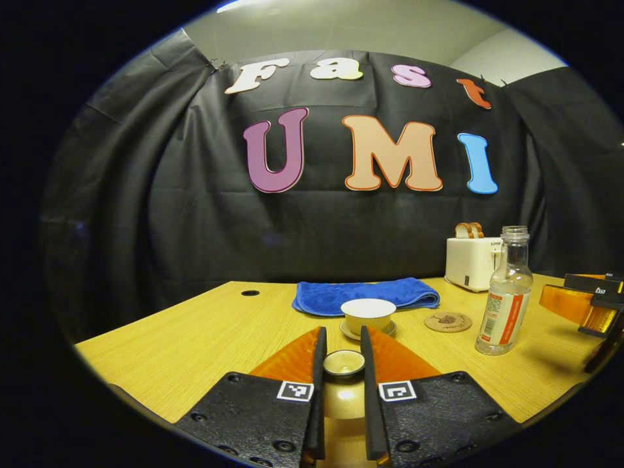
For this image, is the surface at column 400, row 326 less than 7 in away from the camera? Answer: no
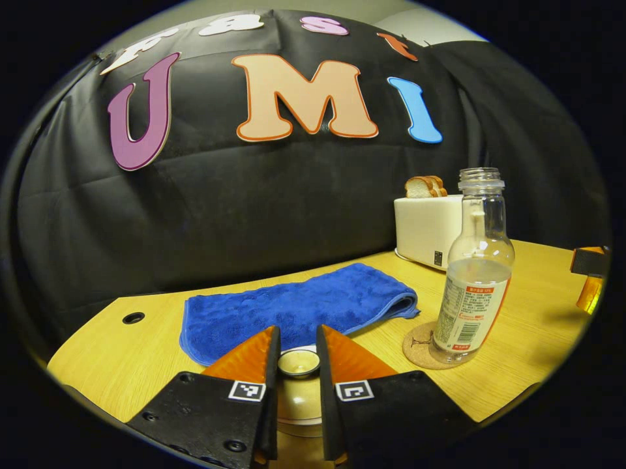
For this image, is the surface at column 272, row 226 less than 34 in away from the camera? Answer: yes
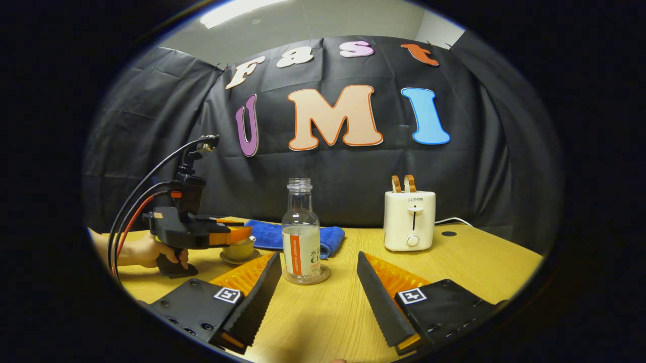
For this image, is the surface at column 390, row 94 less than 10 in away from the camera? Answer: no
